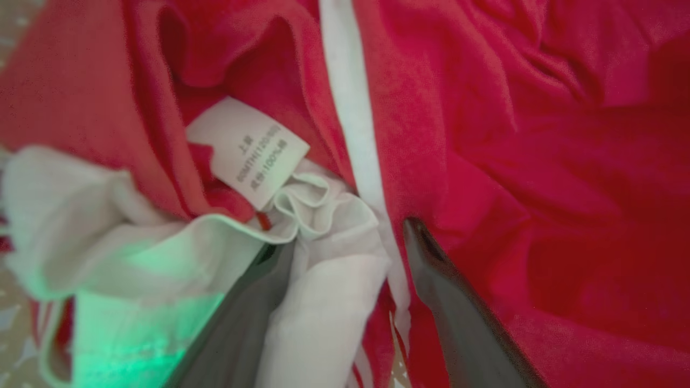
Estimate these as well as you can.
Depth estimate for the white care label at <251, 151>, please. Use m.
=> 0.087
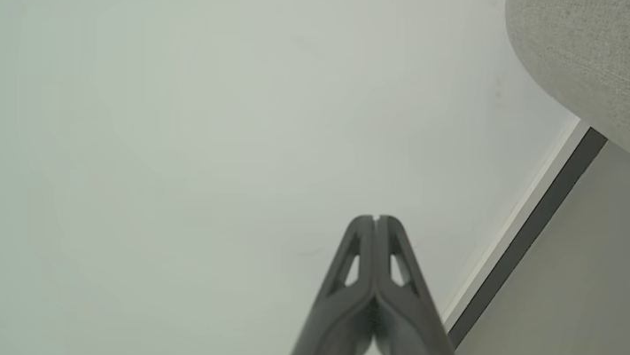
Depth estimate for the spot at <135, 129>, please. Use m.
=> 0.644
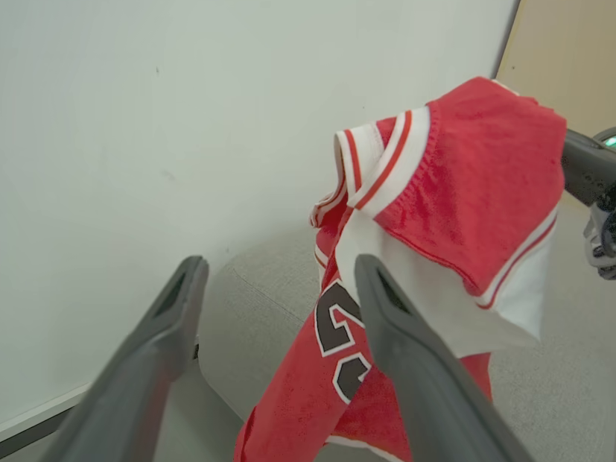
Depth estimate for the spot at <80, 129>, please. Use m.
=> 0.466
